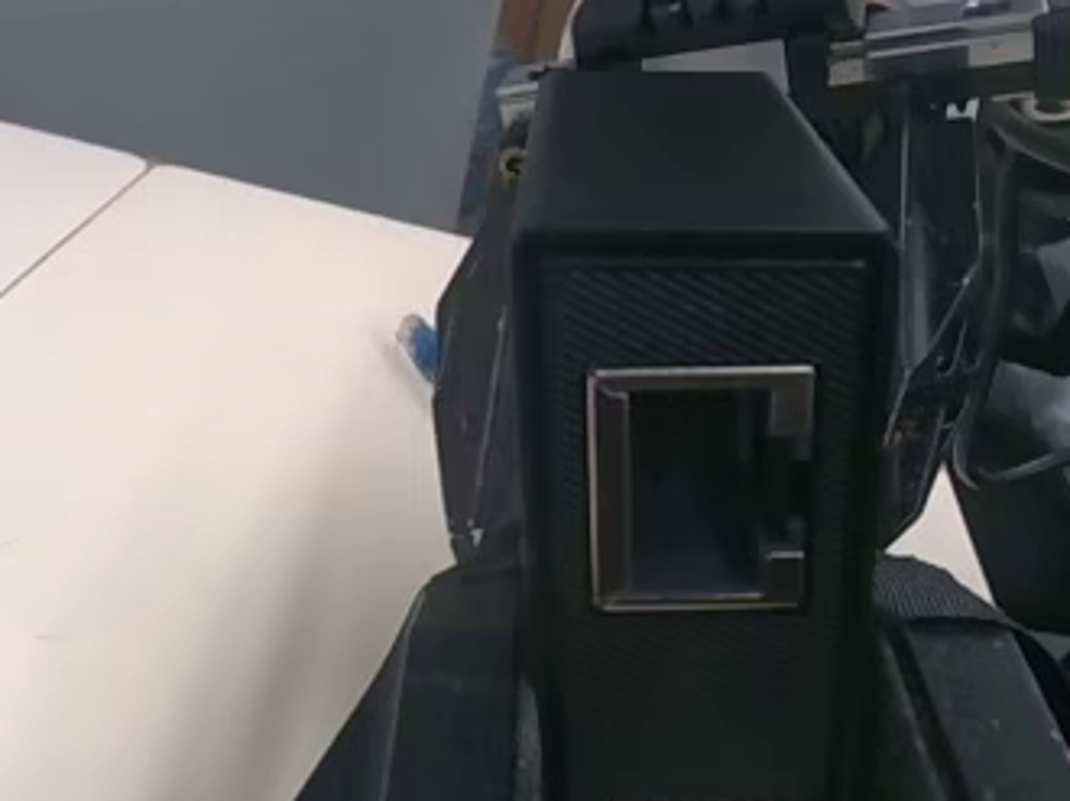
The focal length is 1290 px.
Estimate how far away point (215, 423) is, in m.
0.448
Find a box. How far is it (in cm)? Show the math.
Location: (698, 627)
Edges: (525, 557), (868, 568)
Span in pixels = √((868 - 525)² + (568 - 557)²) = 343 px
Actual span ≈ 2.0 cm
Depth = focal length × actual span / span in pixels = 1290 × 2.0 / 343 = 7.5 cm
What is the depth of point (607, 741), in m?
0.077
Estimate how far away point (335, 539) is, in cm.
40.8
